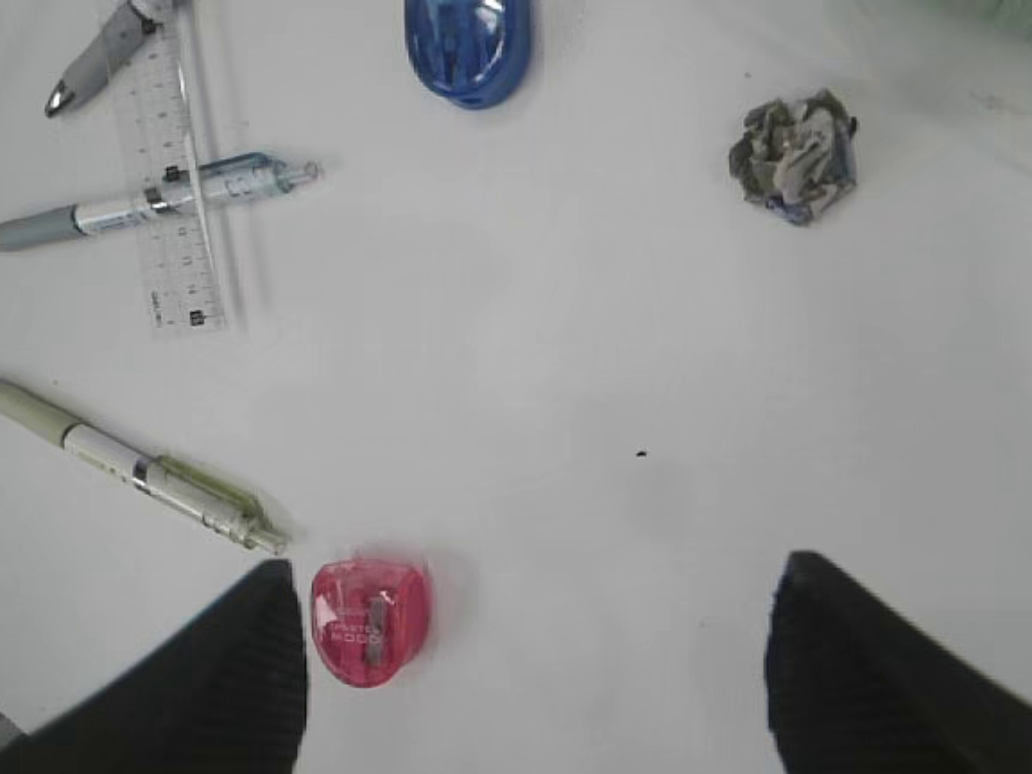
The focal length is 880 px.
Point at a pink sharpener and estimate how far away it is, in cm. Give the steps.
Location: (369, 620)
Opposite edges: (371, 558), (371, 687)
Apparent span = 687 - 558 = 129 px
Actual span ≈ 4.2 cm
Depth = focal length * actual span / apparent span = 880 * 4.2 / 129 = 28.7 cm
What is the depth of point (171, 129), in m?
0.307
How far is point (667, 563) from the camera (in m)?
0.279
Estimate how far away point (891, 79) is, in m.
0.247
